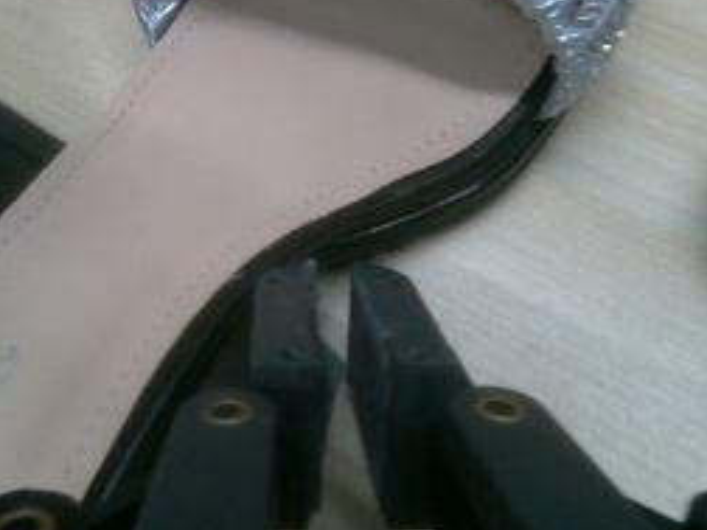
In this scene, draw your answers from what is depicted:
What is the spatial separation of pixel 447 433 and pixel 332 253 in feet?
0.17

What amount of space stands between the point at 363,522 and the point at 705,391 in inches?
2.48

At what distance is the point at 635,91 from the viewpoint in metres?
0.13

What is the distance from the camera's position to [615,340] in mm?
116

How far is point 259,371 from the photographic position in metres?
0.07

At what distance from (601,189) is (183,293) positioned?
83 mm

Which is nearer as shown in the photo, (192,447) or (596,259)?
(192,447)

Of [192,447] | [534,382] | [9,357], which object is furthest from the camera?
[534,382]

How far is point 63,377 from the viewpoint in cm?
9.2

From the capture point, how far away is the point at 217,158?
0.13 metres

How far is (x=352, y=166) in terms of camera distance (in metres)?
0.13

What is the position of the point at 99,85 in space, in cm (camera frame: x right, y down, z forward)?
(-6.4, -4.5, 14.7)

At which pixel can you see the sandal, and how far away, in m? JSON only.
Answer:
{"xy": [242, 158], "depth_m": 0.129}

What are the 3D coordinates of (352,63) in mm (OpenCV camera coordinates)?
(-1, -45, 137)

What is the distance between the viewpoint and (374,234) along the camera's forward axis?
121mm

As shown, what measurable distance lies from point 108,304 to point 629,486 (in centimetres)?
9.4

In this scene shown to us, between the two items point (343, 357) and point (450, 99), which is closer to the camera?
point (343, 357)

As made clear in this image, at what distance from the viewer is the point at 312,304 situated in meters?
0.09
